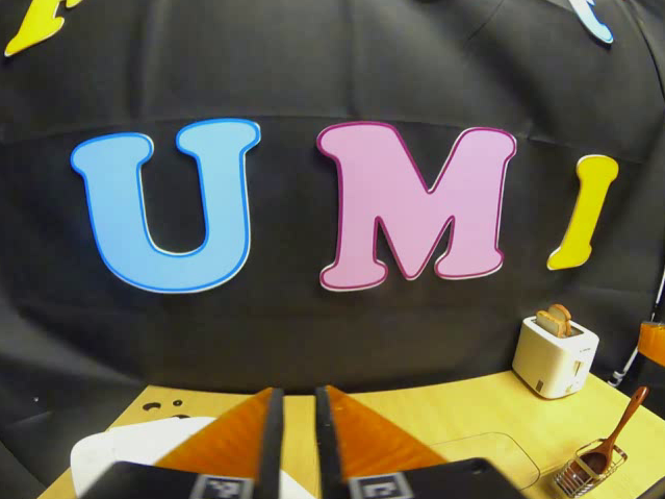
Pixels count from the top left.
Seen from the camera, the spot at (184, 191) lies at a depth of 50.4 cm.
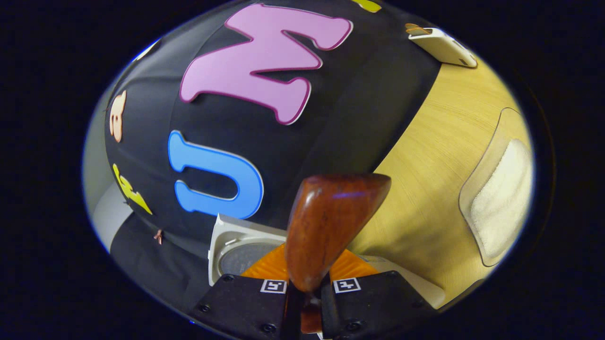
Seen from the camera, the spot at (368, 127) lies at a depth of 35.5 cm.
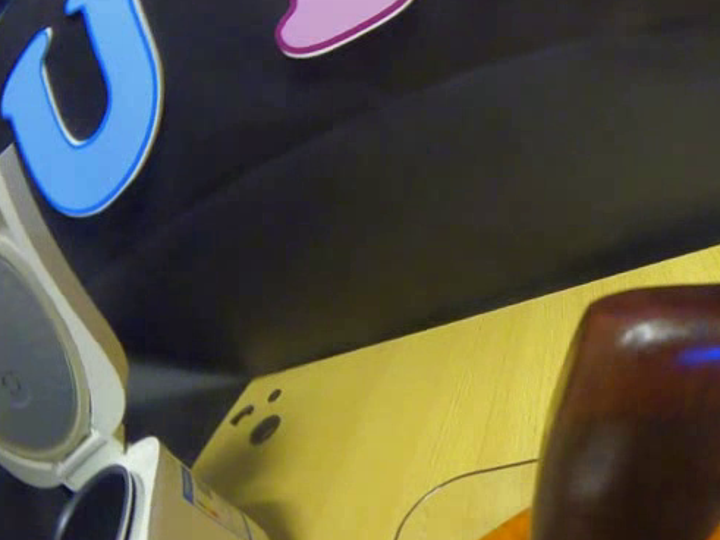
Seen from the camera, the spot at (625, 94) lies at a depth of 30.0 cm.
